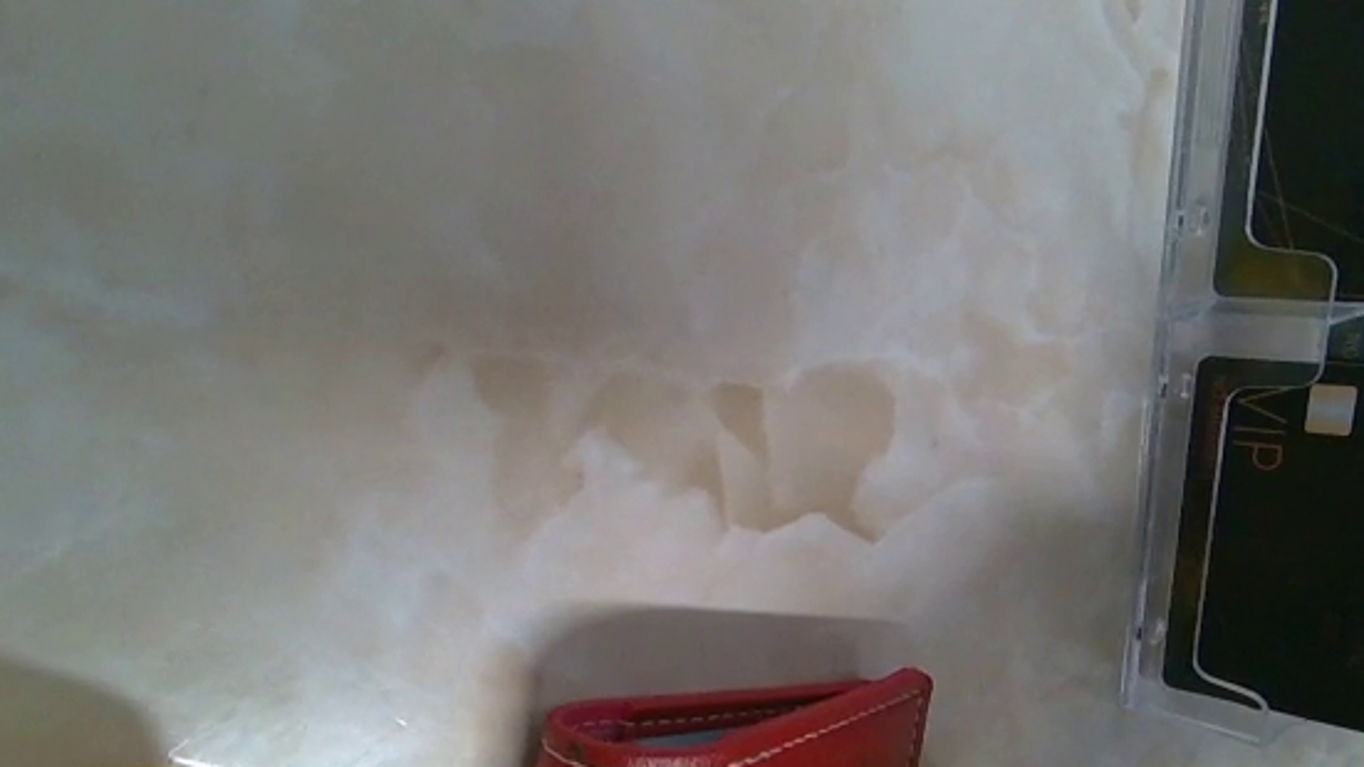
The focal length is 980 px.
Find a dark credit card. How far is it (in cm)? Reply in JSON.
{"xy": [1333, 548], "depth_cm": 21.3}
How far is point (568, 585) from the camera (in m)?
0.12
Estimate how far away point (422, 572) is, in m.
0.11
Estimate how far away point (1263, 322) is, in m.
0.21
